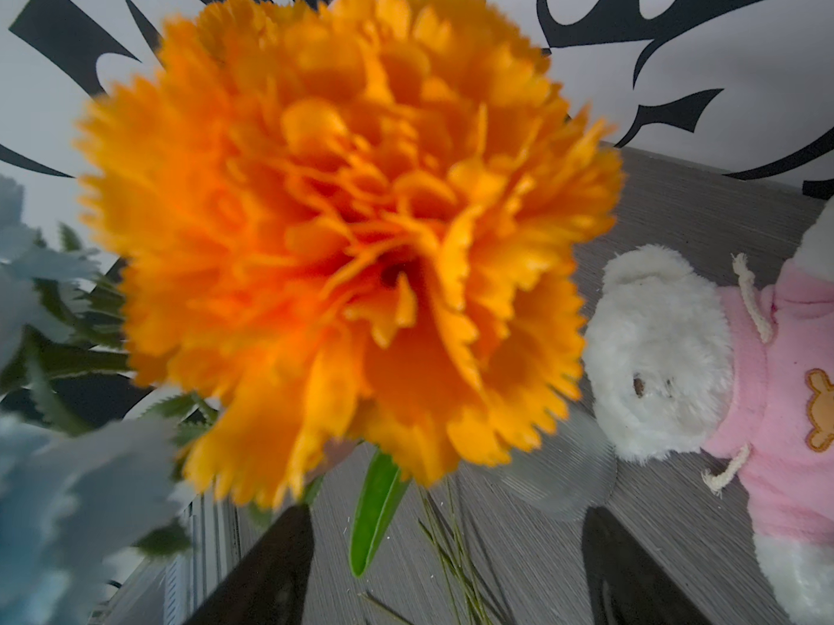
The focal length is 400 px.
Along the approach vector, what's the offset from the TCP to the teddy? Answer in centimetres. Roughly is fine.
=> about 11 cm
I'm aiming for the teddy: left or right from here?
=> right
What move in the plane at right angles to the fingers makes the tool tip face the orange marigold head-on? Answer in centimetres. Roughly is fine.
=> left: 1 cm; up: 8 cm
